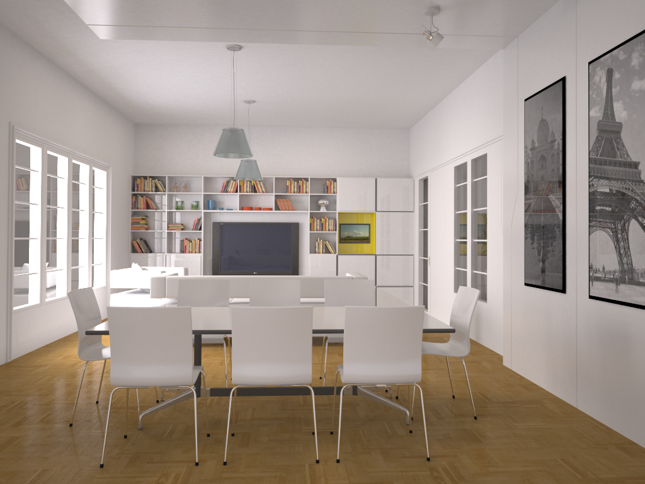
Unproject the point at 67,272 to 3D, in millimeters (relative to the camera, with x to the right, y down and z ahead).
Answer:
(-3414, 565, 7464)

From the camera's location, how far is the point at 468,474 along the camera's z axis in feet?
10.3

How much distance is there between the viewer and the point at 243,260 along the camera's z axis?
35.2 feet

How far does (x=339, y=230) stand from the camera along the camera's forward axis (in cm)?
1093

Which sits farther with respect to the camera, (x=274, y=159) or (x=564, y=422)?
(x=274, y=159)

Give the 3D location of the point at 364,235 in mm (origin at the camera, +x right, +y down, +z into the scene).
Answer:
(822, 100, 10961)

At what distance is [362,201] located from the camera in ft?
35.0

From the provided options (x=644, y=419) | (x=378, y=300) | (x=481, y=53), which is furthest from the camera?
(x=378, y=300)

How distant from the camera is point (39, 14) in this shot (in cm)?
549

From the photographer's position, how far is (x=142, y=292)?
823cm

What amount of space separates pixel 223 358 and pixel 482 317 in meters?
3.21

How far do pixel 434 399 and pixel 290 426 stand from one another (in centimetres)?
133

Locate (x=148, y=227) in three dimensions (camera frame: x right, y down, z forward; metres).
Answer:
(-3.32, -0.05, 10.68)

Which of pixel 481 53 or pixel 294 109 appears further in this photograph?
pixel 294 109

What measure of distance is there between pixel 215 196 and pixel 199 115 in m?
1.64

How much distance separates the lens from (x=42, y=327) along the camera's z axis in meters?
6.71

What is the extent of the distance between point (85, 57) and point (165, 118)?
3493 millimetres

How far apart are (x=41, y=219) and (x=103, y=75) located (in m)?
2.19

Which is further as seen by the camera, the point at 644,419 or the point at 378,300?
the point at 378,300

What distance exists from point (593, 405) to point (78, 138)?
7052 millimetres

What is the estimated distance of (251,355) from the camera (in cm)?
328

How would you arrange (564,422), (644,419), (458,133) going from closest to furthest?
1. (644,419)
2. (564,422)
3. (458,133)

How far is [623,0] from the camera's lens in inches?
149
